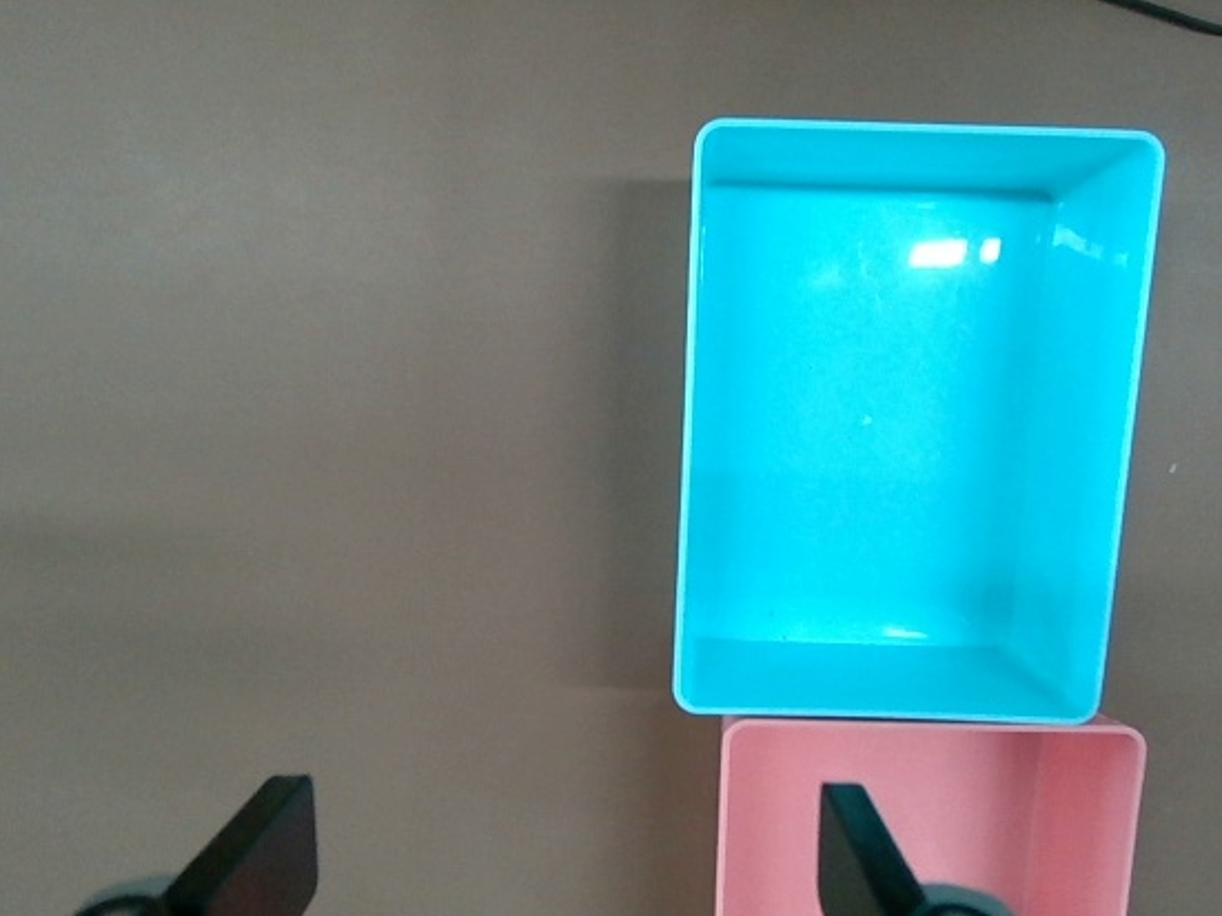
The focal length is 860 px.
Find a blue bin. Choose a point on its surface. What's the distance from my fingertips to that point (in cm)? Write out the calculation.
Where the fingertips would meet: at (574, 801), depth ≈ 16.4 cm
Blue bin: at (919, 298), depth ≈ 54.9 cm
Forward = object depth − fingertip depth = 54.9 − 16.4 = 38.5 cm
Right of the fingertips ≈ 19.6 cm
Down from the fingertips ≈ -18.2 cm
Total distance = √(forward² + right² + down²) = √(38.5² + 19.6² + (-18.2)²) = 46.9 cm
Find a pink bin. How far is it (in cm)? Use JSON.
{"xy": [1016, 812], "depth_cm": 59.5}
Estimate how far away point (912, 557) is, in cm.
57.4
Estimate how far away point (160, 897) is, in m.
0.114
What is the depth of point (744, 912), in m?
0.612
